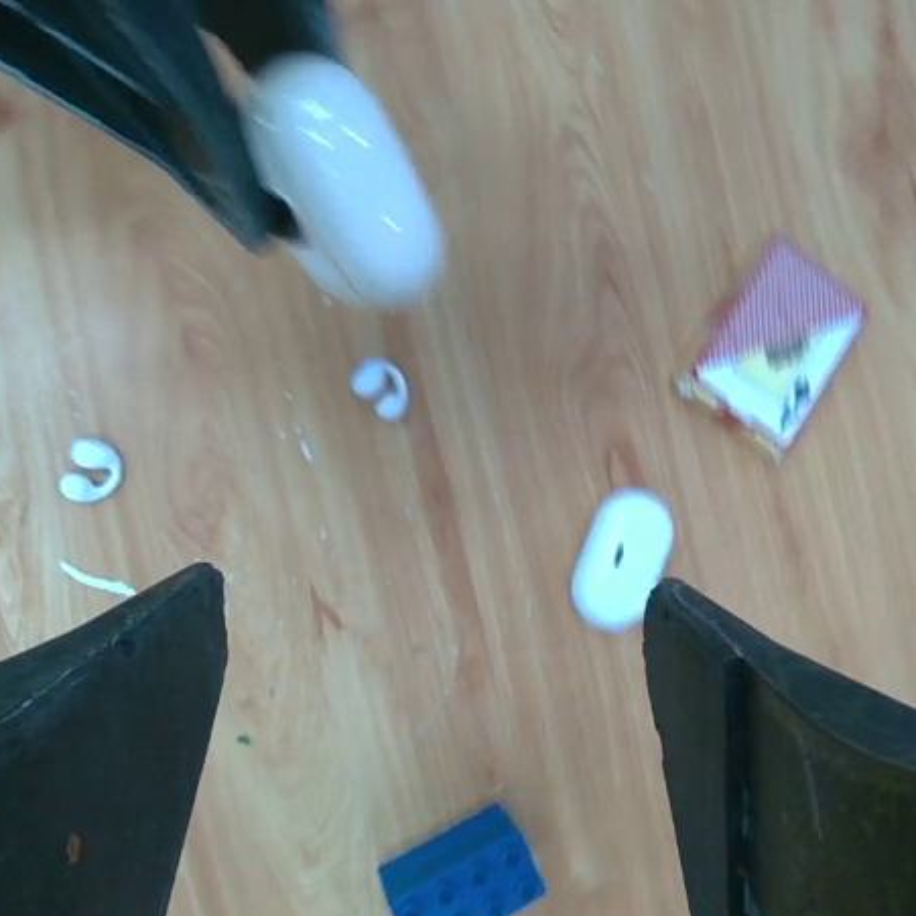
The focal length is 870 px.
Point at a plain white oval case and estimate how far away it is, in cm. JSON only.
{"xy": [630, 543], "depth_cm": 40.8}
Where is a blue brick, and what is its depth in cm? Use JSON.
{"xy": [462, 882], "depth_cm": 37.1}
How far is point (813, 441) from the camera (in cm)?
45.7
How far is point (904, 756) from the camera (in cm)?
6.5
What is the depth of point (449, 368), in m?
0.42
